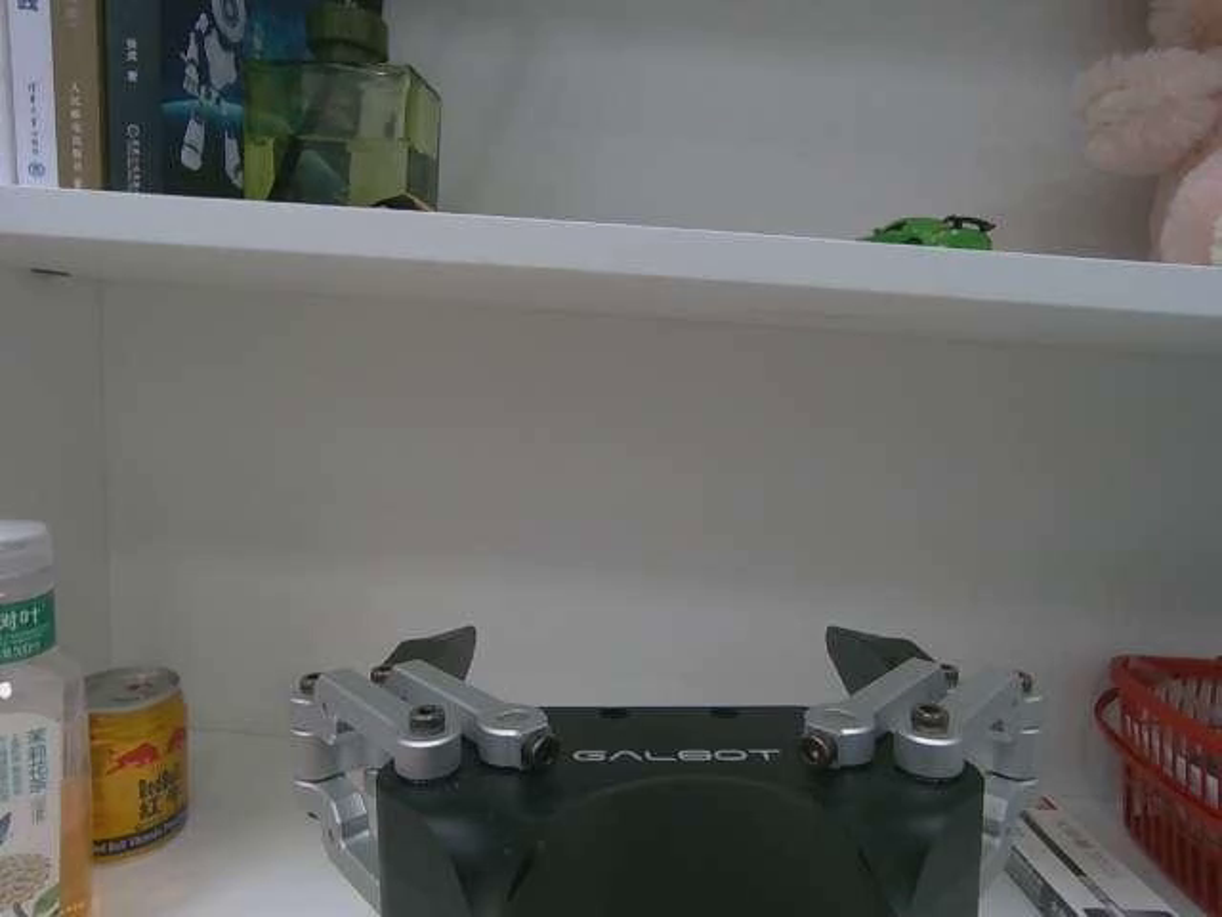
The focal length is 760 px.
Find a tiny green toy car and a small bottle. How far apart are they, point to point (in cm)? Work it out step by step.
Tiny green toy car: pixel (913, 230), depth ≈ 33.5 cm
Small bottle: pixel (44, 717), depth ≈ 33.8 cm
Offset in the image plane ≈ 44.8 cm
Depth offset = 33.8 - 33.5 = 0.3 cm
Total distance = √(offset in the image plane² + depth offset²) = √(44.8² + 0.3²) = 44.8 cm
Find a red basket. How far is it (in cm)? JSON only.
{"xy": [1165, 730], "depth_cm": 45.7}
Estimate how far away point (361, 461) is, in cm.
53.4
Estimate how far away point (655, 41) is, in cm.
49.0
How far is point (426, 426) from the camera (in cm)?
52.9
